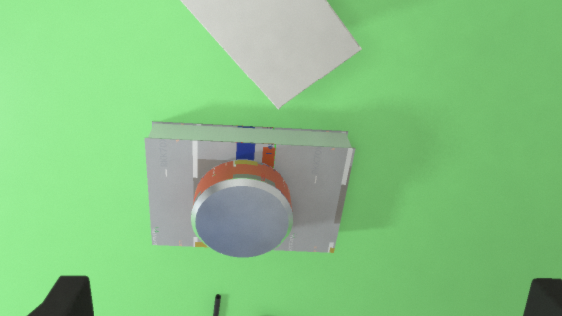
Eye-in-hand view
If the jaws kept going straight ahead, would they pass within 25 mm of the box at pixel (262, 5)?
no

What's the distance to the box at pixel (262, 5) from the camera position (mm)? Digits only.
223

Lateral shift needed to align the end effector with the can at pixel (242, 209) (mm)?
left 20

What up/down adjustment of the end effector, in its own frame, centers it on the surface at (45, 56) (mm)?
up 16

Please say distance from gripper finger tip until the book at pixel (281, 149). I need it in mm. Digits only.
253

